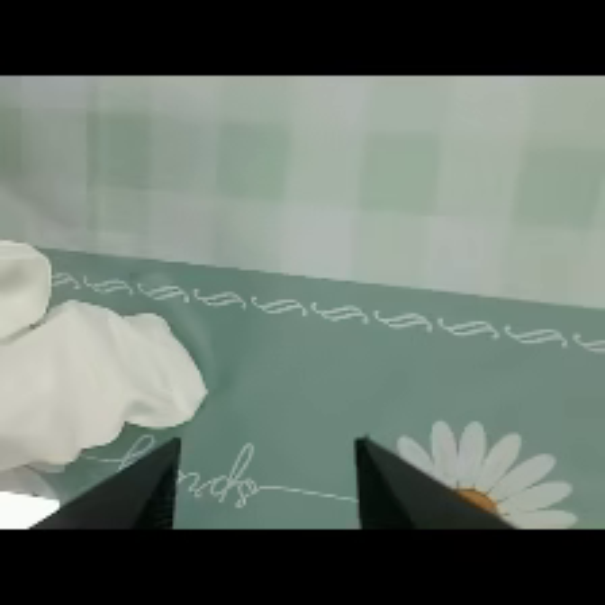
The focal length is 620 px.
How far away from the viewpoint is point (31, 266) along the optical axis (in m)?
0.329

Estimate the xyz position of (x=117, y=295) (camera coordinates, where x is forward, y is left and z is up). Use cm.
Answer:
(37.7, 8.8, 2.5)

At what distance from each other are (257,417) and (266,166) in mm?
147

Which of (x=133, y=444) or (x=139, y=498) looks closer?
(x=139, y=498)

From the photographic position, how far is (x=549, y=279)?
32.4 centimetres

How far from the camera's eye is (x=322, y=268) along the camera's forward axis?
34.8 centimetres

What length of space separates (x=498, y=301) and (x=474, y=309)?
1.3 cm

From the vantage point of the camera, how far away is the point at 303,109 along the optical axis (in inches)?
13.01

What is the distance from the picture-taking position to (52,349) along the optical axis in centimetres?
32.1

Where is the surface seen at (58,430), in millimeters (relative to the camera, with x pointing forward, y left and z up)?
(332, 109, -50)

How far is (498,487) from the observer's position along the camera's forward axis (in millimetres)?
354

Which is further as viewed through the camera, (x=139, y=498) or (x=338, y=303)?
(x=338, y=303)

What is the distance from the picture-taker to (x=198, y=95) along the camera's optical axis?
340 millimetres

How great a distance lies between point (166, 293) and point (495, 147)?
197 millimetres

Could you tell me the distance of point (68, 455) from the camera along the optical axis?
33.5cm

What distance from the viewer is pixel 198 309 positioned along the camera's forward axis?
0.370 metres

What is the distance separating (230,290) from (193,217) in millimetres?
47

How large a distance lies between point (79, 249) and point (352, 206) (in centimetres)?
16.5

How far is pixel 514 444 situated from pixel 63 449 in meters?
0.249

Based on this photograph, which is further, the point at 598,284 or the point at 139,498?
the point at 598,284

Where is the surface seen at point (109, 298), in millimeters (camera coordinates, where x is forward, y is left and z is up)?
(379, 93, 24)
